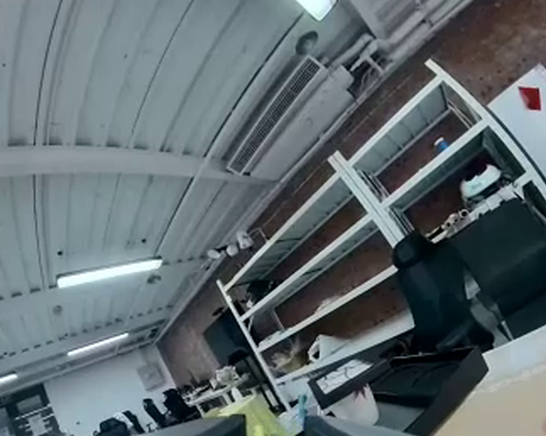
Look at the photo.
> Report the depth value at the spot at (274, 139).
approx. 2.49m
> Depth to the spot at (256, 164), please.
approx. 2.64m
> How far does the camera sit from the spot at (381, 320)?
approx. 2.22m
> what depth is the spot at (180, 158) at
approx. 2.33m
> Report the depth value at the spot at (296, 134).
approx. 2.51m
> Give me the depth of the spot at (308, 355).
approx. 2.31m
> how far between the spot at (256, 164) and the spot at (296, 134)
approx. 0.49m
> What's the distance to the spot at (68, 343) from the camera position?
approx. 3.42m
